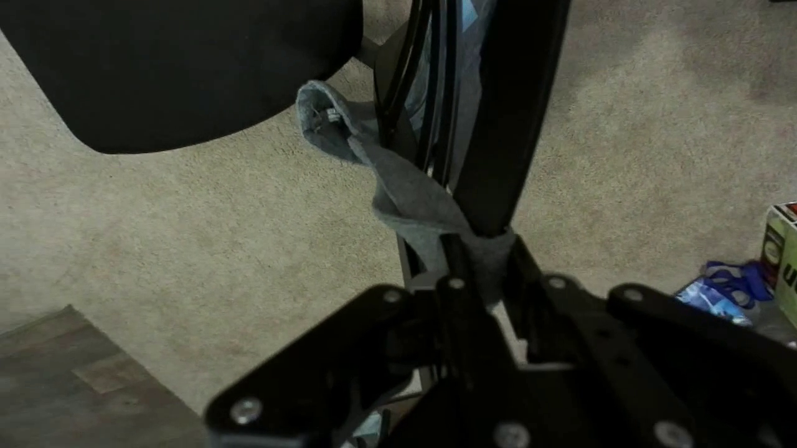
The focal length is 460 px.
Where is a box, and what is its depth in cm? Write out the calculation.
Location: (779, 247)
Edge pixels: (778, 205), (778, 305)
Size in the image = 305 - 205 = 100 px
Real size ≈ 24.5 cm
Depth = focal length * real size / size in the image = 460 * 24.5 / 100 = 112.7 cm
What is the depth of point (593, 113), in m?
1.000
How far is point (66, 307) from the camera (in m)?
1.532
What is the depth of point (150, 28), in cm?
51.6
